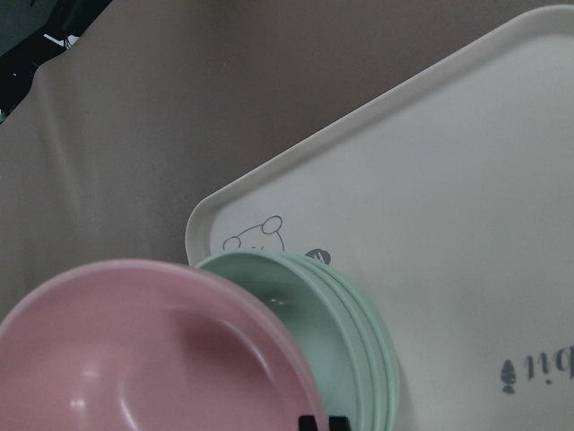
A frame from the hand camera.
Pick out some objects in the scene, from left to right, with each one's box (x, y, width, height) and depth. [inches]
- white tray: [186, 6, 388, 425]; 9.6 in
- light green bowl: [197, 249, 177, 182]; 8.5 in
- light green bowl: [290, 253, 110, 178]; 8.8 in

